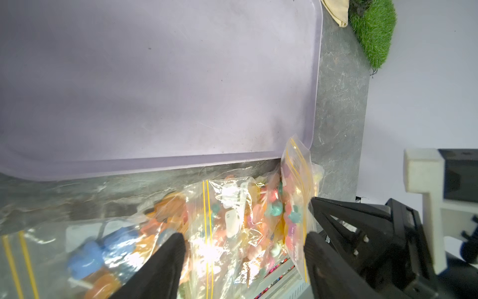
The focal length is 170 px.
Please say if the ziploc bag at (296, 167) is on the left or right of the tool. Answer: Right.
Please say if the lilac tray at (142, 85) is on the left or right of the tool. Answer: Left.
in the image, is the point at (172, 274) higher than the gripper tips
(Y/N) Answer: N.
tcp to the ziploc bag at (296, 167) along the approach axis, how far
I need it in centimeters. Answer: About 13.3cm.
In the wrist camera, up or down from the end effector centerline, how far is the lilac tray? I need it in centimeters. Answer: Up 6.7cm.
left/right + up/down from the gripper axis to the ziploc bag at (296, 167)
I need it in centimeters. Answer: Right 7.7cm, down 4.0cm.
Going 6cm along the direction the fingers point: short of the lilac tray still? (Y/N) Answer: Y.
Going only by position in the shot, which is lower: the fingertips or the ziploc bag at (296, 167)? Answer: The fingertips.
